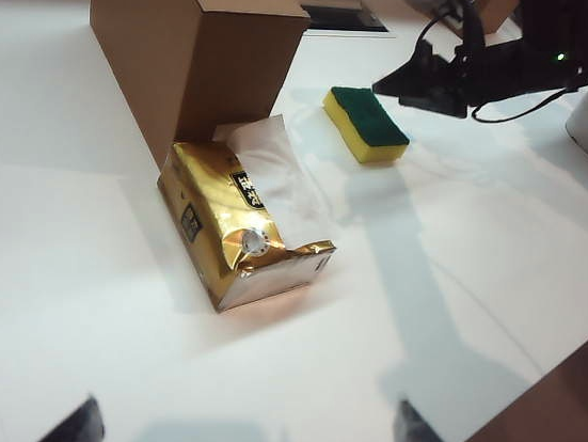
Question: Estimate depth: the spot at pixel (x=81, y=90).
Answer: Roughly 0.481 m.

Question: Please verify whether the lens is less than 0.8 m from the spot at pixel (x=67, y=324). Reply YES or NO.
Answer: YES.

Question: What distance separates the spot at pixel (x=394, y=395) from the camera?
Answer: Roughly 0.404 m.

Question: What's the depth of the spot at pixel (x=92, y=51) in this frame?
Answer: Roughly 0.522 m.

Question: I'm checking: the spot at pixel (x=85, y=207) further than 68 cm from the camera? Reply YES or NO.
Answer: NO.

